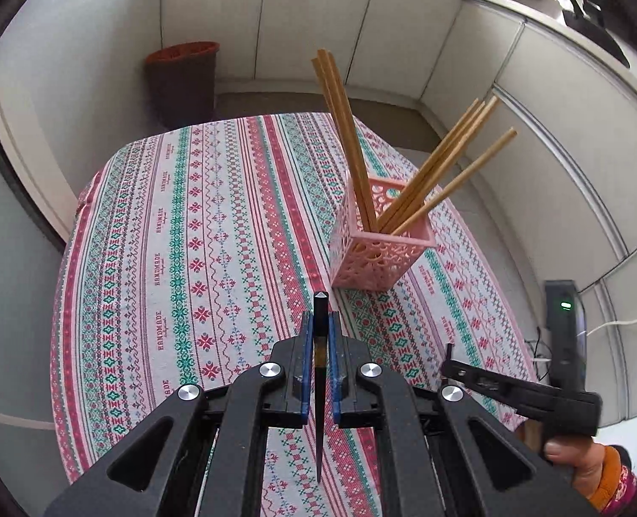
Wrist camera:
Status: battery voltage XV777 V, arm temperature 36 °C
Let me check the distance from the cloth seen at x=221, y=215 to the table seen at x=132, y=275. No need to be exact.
13 centimeters

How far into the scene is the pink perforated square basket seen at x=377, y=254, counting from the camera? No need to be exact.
22 centimeters

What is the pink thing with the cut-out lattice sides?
A small plastic basket

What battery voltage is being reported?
The reported battery voltage is XV777 V.

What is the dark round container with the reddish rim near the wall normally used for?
Holding trash

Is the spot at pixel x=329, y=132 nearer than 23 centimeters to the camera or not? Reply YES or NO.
NO

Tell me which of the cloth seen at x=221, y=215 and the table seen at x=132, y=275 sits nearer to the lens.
the table

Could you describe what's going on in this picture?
A black gripper is holding a slim dark stick above a table covered with a patterned red, green and white cloth. A pink basket with several wooden sticks in it stands on the table. A person's hand is visible at the lower right, and a dark bin sits in the background.

